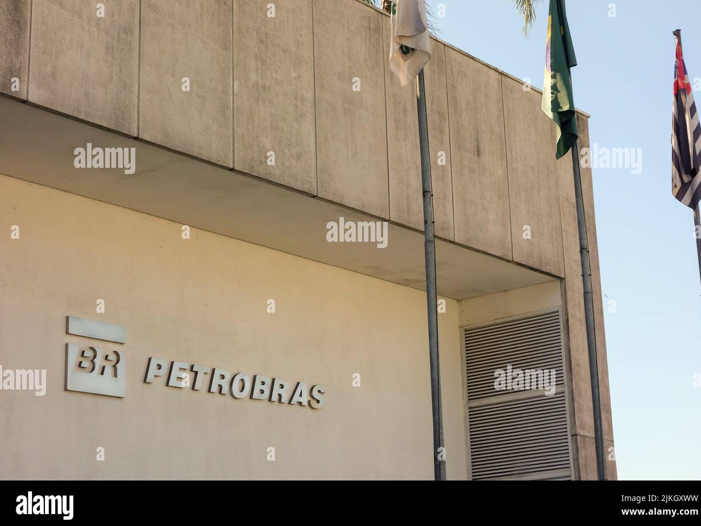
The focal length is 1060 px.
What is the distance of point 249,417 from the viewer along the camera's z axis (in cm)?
1179

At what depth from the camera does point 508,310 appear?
14.6 meters

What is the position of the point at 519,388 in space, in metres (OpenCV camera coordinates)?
(2.28, 1.70, 14.27)

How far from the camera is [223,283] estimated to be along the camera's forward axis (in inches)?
469

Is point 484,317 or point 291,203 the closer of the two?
point 291,203

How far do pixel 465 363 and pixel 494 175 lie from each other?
9.44 feet

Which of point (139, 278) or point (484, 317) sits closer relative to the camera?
point (139, 278)

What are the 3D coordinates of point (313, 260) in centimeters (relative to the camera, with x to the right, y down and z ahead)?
(-46, -4, 1310)

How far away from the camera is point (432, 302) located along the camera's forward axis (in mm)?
9989

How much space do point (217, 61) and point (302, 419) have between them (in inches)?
172

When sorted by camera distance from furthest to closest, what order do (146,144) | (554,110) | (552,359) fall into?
(552,359), (554,110), (146,144)

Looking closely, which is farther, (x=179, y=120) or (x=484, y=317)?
(x=484, y=317)

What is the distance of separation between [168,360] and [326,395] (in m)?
2.36

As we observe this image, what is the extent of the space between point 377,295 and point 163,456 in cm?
410

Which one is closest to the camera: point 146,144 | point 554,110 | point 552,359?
point 146,144

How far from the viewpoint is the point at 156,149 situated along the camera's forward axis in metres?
9.76

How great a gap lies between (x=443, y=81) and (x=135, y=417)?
18.4 feet

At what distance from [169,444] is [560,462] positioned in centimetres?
547

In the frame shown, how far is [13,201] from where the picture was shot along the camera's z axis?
33.3 feet

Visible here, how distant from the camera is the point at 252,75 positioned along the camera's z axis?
10.7 metres

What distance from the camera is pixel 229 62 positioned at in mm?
10493

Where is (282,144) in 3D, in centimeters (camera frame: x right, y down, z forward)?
(-70, -121, 1082)

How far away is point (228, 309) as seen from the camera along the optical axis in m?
11.9
